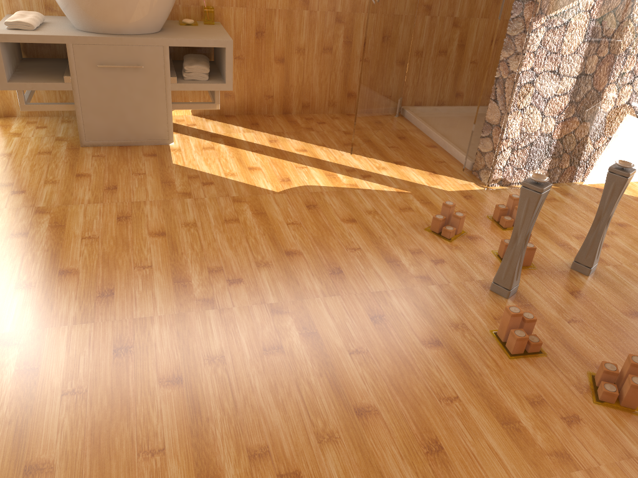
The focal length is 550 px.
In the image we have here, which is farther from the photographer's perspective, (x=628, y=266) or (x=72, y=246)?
(x=628, y=266)

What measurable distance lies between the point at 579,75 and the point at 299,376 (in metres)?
2.10

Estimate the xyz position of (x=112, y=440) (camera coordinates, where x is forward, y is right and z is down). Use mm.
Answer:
(1391, -520, 509)

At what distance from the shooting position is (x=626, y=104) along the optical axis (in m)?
2.89

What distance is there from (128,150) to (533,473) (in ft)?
8.05

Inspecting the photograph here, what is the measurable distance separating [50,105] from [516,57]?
232 cm

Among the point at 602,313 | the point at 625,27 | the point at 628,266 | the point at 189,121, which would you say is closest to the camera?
the point at 602,313

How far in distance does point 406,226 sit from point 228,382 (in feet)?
3.95

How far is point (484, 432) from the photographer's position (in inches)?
59.8

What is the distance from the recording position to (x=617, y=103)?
9.41 feet

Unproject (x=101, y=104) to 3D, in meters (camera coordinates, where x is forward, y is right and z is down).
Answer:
(2.86, -1.13, -0.70)

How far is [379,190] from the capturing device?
279 cm

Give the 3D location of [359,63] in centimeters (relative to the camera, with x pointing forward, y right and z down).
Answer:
(367, 27, -117)

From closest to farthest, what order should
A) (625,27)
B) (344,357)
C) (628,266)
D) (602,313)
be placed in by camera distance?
(344,357) < (602,313) < (628,266) < (625,27)

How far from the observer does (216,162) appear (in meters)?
2.93

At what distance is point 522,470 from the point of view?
4.66 feet

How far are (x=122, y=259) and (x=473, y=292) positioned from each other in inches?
52.4

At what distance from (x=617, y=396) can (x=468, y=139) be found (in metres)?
2.21

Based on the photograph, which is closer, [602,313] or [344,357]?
[344,357]

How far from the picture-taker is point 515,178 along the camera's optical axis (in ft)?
9.62

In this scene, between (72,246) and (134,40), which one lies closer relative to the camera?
(72,246)

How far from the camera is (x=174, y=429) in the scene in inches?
56.6

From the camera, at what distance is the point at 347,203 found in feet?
8.66
